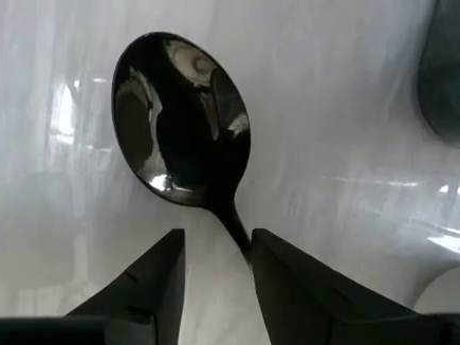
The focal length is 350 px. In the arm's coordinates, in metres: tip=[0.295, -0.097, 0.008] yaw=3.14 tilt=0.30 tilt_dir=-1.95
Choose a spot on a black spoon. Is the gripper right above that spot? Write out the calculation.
Black spoon: at (179, 121)
Where the gripper would land: (218, 238)
Offset right in the image ≈ -0.014 m
Offset up in the image ≈ 0.040 m
Image right, in the arm's axes = (cos(yaw), sin(yaw)) = (cos(3.14), sin(3.14)) = (-1.000, 0.002)
Image up, in the arm's axes = (-sin(yaw), cos(yaw)) = (-0.002, -1.000)
Move = offset right × image right + offset up × image up = -0.014 × (-1.000, 0.002) + 0.040 × (-0.002, -1.000) = (0.014, -0.040) m
Goal = tip + move = (0.295, -0.097) + (0.014, -0.040) = (0.309, -0.137) m
Length of the move = √(0.014² + (-0.040)²) = 0.042 m
Lined up (within 0.02 m)? 0.042 ≥ 0.02, so no
